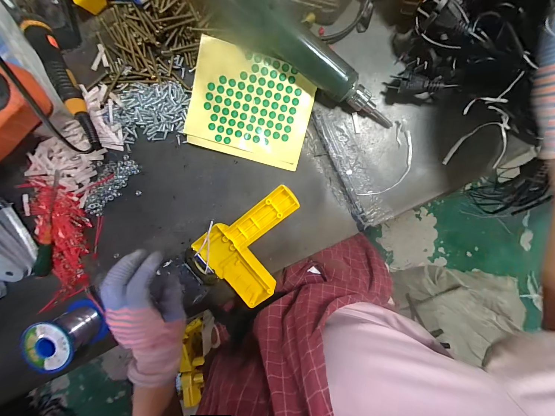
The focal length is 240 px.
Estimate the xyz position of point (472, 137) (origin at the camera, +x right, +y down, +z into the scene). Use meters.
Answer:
(0.248, -0.090, 0.310)

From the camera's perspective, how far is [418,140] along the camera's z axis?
31.7 cm

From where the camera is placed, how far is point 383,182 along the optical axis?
324 mm

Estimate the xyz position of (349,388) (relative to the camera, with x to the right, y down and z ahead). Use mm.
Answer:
(57, 142, 191)

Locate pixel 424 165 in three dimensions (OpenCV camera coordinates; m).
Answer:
(0.193, -0.056, 0.319)

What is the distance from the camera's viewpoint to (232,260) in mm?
346

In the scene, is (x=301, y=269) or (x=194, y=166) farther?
(x=301, y=269)

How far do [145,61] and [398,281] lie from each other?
1087 mm

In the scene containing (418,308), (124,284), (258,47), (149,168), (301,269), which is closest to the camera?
(124,284)

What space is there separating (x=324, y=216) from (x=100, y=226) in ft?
1.054

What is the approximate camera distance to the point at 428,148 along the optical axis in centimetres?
31.7

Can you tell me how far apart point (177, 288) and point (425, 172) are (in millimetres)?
345

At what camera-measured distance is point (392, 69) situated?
0.314 meters

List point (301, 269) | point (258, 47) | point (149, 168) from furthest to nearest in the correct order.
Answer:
point (301, 269) > point (149, 168) > point (258, 47)

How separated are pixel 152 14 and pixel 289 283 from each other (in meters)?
0.404

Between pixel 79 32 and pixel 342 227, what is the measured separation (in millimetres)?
443

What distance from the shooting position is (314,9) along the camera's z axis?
1.006ft

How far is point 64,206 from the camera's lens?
0.346 metres

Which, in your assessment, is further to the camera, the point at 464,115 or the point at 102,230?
the point at 102,230

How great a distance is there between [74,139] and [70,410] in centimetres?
185.3

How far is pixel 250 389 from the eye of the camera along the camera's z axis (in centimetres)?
24.0

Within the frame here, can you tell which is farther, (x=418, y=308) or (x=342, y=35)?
(x=418, y=308)

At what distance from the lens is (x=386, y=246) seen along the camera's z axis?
43.89 inches
